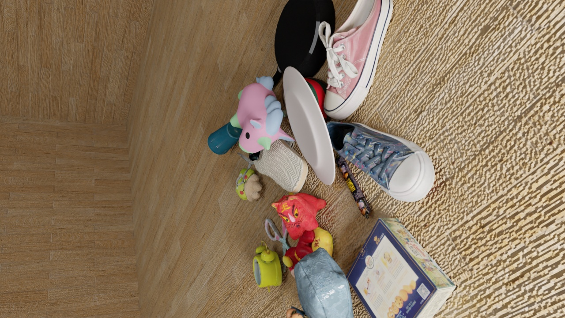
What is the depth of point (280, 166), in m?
0.934
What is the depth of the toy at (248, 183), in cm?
112.2
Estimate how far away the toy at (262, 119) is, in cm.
94.9
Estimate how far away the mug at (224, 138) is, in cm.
125.7
